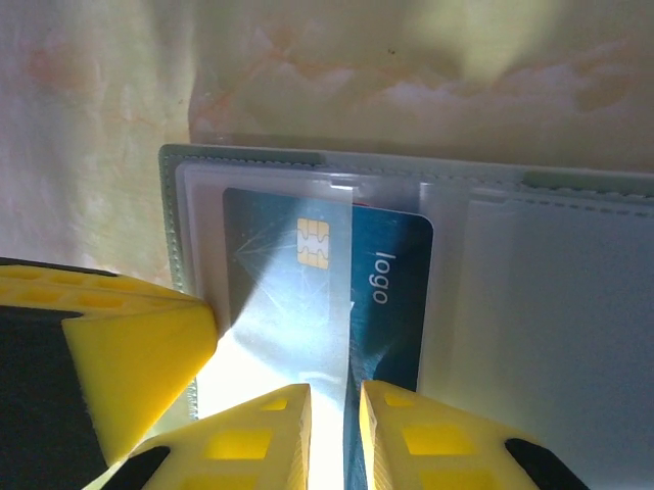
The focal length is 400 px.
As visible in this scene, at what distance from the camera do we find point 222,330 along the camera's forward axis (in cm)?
12.0

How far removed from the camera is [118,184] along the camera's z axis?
153 millimetres

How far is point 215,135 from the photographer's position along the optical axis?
0.115 meters

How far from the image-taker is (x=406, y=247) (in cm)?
8.1

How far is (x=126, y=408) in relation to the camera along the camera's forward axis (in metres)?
0.089

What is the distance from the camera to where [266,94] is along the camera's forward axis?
0.331 feet

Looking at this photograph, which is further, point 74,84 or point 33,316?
point 74,84

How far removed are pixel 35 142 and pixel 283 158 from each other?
6.21 inches

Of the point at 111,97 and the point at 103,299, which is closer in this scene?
the point at 103,299

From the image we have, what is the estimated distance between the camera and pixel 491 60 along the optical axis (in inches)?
2.76

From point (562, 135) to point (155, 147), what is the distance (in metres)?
0.119

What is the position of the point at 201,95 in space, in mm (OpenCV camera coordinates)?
(-37, -43, 115)

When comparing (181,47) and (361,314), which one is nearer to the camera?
(361,314)

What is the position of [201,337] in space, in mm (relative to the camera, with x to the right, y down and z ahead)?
(-35, 25, 110)

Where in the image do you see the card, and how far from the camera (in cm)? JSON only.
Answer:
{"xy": [393, 271], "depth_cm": 8.3}

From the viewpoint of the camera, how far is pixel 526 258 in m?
0.072

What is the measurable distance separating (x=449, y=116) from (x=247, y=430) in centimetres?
6.9

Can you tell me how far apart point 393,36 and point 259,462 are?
0.264 ft

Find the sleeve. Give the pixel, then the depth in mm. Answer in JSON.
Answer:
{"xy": [286, 306], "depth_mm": 102}
